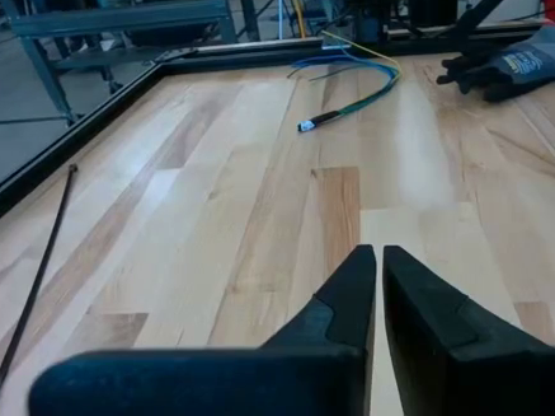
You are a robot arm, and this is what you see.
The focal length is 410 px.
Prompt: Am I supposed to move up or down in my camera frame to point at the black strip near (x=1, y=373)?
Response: down

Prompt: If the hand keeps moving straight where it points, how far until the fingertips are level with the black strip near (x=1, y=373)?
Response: about 3.9 inches

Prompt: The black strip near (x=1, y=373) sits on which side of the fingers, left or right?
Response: left

